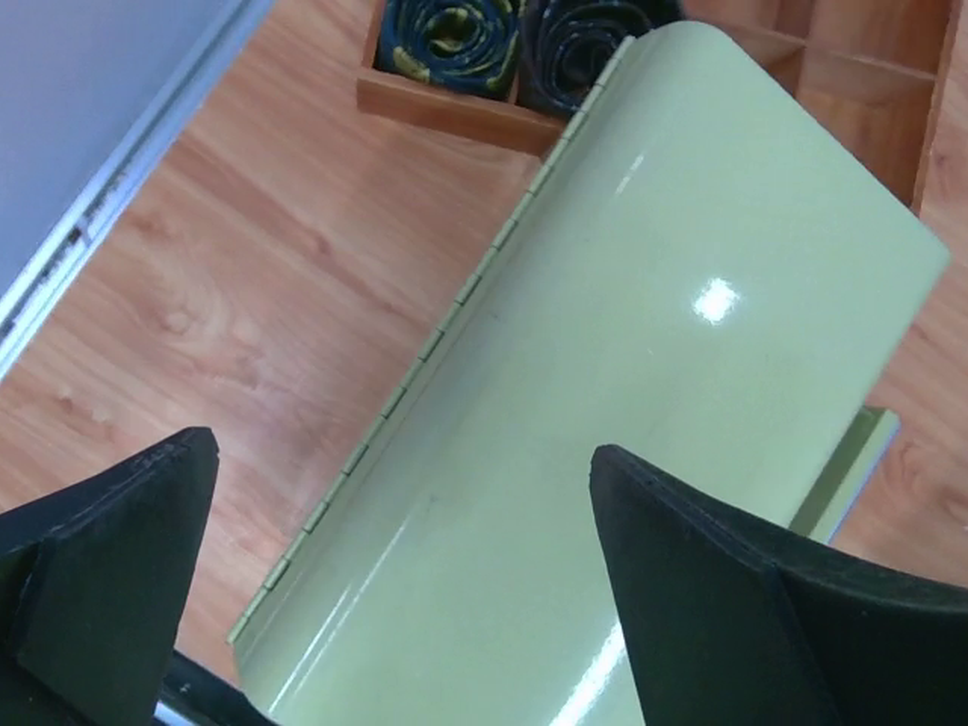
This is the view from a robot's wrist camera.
### 0.026 meters forward along the gripper axis — would that still leave it short of the lid @ (661, 380)?
yep

### Tell me whether the lid @ (661, 380) sits left of the fingers.
nope

